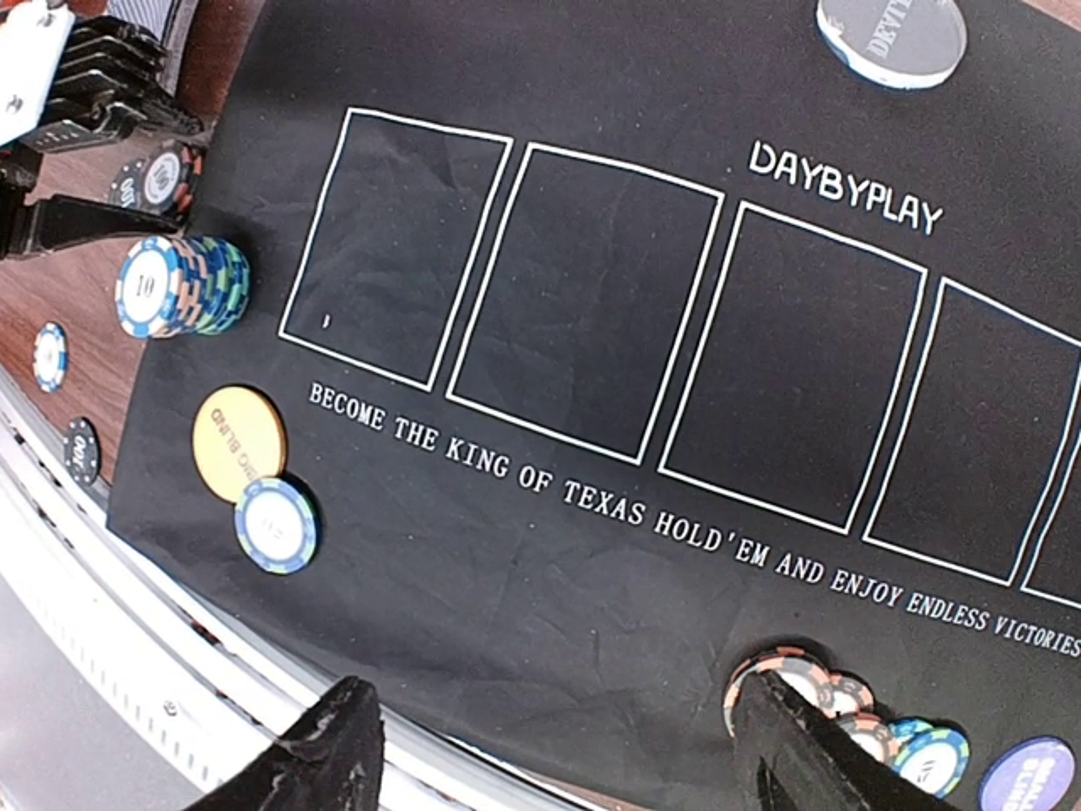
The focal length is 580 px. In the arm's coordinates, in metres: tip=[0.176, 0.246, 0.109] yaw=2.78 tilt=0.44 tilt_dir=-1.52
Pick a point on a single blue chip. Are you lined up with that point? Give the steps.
Single blue chip: pixel (274, 522)
Where the gripper would land: (609, 559)
Offset right in the image ≈ -0.131 m
Offset up in the image ≈ 0.007 m
Image right, in the arm's axes = (cos(yaw), sin(yaw)) = (cos(2.78), sin(2.78)) = (-0.935, 0.354)
Image up, in the arm's axes = (-sin(yaw), cos(yaw)) = (-0.354, -0.935)
Move = offset right · image right + offset up · image up = -0.131 · (-0.935, 0.354) + 0.007 · (-0.354, -0.935) = (0.120, -0.053) m
Target = tip + move = (0.176, 0.246) + (0.120, -0.053) = (0.296, 0.193) m
Distance to move = √(0.120² + (-0.053)²) = 0.131 m
Lined up (within 0.02 m)? 0.131 ≥ 0.02, so no
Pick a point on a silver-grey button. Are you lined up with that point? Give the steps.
Silver-grey button: pixel (890, 32)
Where the gripper would land: (609, 559)
Offset right in the image ≈ 0.115 m
Offset up in the image ≈ 0.189 m
Image right, in the arm's axes = (cos(yaw), sin(yaw)) = (cos(2.78), sin(2.78)) = (-0.935, 0.354)
Image up, in the arm's axes = (-sin(yaw), cos(yaw)) = (-0.354, -0.935)
Move = offset right · image right + offset up · image up = 0.115 · (-0.935, 0.354) + 0.189 · (-0.354, -0.935) = (-0.174, -0.136) m
Target = tip + move = (0.176, 0.246) + (-0.174, -0.136) = (0.002, 0.110) m
Distance to move = √((-0.174)² + (-0.136)²) = 0.221 m
Lined up (within 0.02 m)? 0.221 ≥ 0.02, so no
